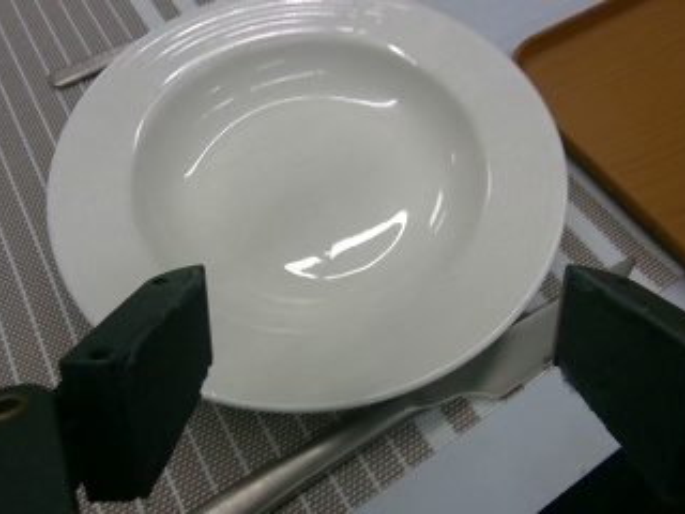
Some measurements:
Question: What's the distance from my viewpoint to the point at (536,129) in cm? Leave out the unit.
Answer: 20.5

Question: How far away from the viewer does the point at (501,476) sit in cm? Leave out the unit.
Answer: 17.4

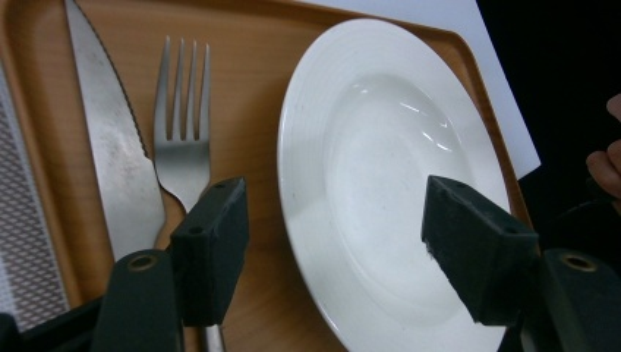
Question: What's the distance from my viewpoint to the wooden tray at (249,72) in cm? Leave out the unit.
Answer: 17.3

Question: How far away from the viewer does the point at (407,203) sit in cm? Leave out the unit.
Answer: 21.6

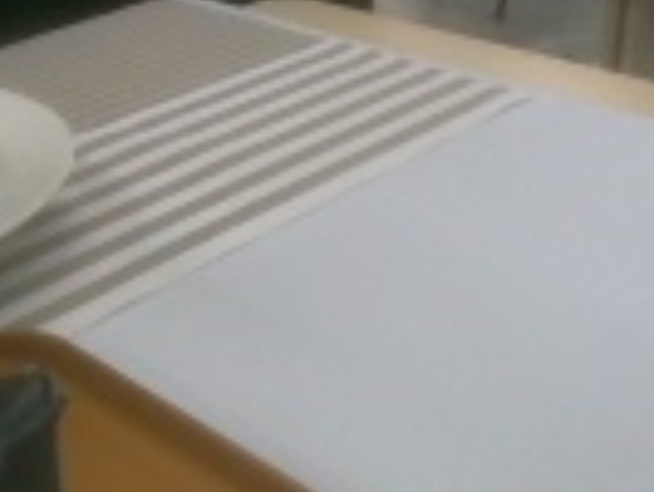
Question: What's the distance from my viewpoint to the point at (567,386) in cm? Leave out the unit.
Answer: 34.8

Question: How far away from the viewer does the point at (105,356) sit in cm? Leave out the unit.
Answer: 37.3

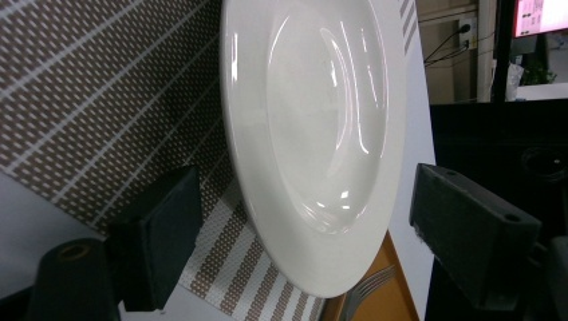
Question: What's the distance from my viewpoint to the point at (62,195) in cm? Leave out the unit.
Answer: 8.1

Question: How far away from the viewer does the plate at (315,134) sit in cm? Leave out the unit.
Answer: 18.6

